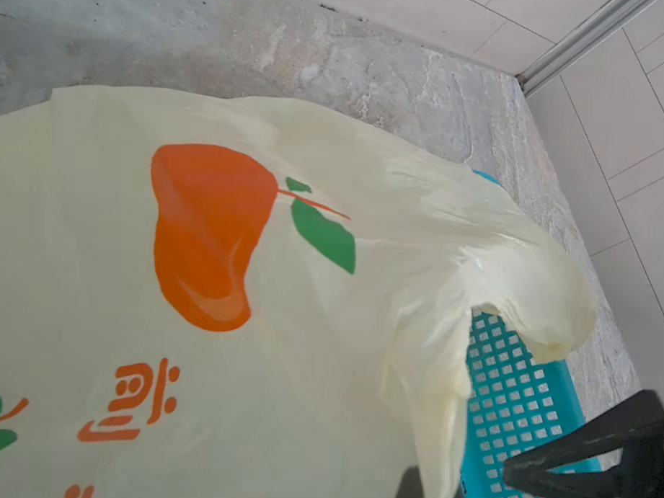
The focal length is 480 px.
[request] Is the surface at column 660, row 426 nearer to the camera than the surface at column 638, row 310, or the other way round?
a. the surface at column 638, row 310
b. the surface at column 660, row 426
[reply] b.
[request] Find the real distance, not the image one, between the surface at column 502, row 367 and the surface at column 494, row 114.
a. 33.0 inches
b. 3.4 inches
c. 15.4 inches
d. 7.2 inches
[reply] c.
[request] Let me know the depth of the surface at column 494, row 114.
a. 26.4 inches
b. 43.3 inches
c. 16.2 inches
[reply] a.
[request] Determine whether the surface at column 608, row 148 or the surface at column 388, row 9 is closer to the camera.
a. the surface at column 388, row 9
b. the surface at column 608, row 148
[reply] a.
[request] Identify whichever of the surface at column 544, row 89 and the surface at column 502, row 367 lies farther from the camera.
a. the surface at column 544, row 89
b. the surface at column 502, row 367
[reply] a.
